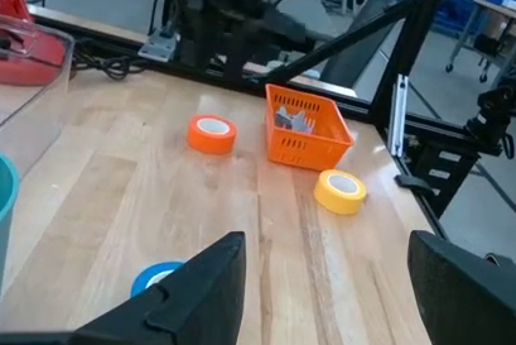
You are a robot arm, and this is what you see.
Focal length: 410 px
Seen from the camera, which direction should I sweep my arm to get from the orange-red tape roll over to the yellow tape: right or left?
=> Right.
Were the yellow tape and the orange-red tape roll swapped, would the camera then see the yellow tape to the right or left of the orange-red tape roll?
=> Left.
